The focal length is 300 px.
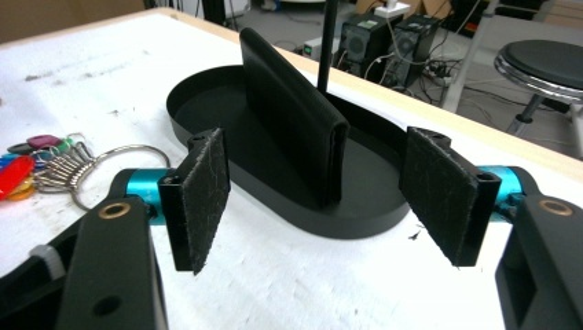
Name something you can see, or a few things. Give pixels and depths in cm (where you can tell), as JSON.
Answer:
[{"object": "black upright wallet", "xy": [292, 114], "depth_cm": 25.5}, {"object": "black oval tray", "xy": [358, 212]}]

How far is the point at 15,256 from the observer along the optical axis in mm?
224

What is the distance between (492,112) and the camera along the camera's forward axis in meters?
1.546

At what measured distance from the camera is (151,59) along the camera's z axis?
1.564 feet

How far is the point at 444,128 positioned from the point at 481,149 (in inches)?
1.99

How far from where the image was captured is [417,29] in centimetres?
153.8

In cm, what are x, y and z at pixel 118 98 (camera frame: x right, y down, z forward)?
(-22.5, -8.8, 38.9)

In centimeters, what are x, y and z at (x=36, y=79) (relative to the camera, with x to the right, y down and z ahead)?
(-36.0, -12.3, 42.0)

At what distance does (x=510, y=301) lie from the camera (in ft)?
0.231

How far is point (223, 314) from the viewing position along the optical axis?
0.197 m

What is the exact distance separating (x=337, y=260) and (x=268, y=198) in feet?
0.244

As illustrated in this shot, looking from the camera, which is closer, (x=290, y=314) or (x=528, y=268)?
(x=528, y=268)

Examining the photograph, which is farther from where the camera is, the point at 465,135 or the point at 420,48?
the point at 420,48

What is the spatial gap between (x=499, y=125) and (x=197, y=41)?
1.508 metres

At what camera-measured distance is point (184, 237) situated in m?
0.077

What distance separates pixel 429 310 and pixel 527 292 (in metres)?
0.157

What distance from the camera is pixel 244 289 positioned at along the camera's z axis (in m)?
0.210

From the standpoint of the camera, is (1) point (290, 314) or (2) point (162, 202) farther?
(1) point (290, 314)
